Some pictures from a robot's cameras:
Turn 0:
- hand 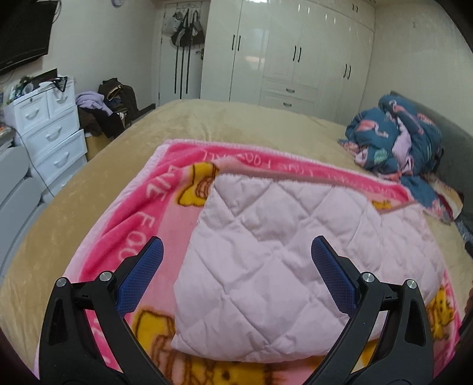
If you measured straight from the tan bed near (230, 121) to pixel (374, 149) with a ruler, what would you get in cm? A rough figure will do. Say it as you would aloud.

seventy-eight centimetres

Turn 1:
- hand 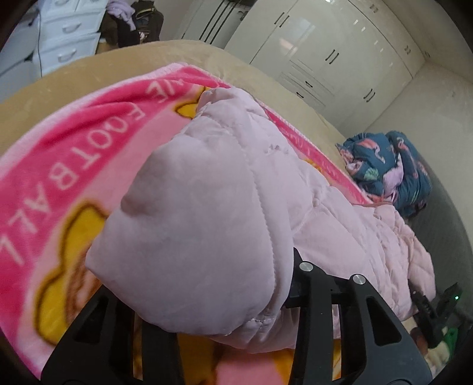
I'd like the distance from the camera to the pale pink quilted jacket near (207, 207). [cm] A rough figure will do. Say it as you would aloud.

six centimetres

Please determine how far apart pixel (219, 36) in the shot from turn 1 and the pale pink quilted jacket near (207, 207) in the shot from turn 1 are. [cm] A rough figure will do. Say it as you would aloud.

three hundred nineteen centimetres

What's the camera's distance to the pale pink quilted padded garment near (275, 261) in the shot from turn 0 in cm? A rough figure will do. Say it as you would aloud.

twenty centimetres

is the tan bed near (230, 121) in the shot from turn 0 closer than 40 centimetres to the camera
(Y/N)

N

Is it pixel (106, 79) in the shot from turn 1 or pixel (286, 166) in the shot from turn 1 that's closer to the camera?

pixel (286, 166) in the shot from turn 1

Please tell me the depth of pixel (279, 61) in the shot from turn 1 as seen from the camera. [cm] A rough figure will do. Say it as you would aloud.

one hundred eighty-nine centimetres

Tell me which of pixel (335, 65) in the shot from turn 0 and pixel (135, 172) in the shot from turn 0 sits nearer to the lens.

pixel (135, 172) in the shot from turn 0

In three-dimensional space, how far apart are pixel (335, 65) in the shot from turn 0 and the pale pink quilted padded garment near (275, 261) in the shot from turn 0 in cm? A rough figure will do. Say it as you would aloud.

two hundred seventy-eight centimetres

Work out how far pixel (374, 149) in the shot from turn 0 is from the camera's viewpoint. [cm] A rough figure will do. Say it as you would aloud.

seventy centimetres

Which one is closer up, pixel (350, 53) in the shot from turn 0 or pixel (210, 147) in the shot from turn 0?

pixel (210, 147) in the shot from turn 0

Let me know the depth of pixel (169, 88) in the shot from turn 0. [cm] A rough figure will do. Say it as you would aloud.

two hundred sixty-five centimetres

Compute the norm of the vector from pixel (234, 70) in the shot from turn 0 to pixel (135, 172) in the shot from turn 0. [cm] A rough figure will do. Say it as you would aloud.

two hundred fifteen centimetres

